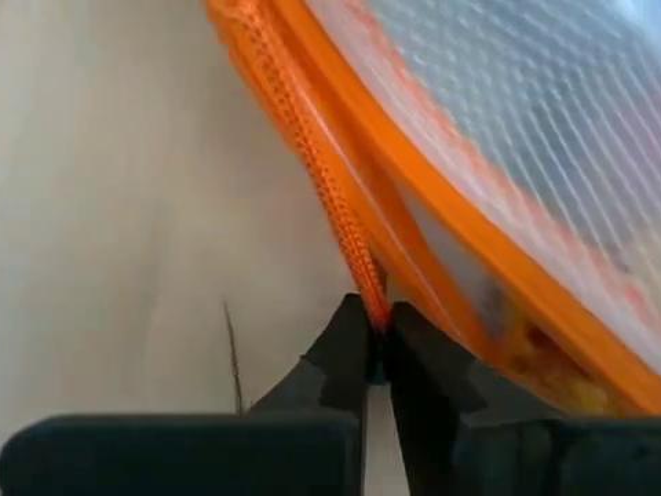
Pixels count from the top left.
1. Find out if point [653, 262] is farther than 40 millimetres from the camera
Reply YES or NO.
YES
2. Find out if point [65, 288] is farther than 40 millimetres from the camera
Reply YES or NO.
YES
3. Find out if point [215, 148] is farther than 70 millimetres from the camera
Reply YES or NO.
YES
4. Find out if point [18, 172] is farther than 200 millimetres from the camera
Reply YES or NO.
NO
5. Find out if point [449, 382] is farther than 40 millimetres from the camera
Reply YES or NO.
YES
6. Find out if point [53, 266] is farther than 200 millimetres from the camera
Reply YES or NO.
NO
